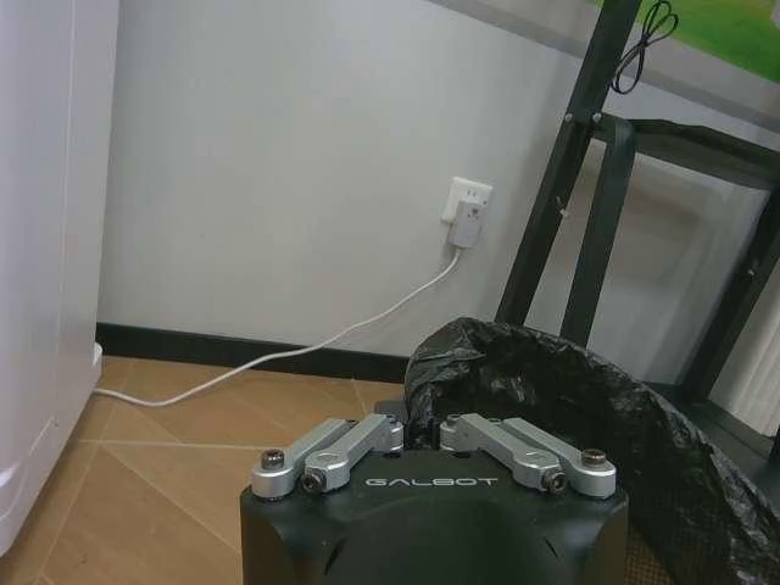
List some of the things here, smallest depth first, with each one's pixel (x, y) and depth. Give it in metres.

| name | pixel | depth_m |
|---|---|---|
| white appliance | [57, 56] | 0.353 |
| black metal rack | [703, 150] | 0.696 |
| white wall outlet | [462, 189] | 0.885 |
| white power plug | [466, 228] | 0.885 |

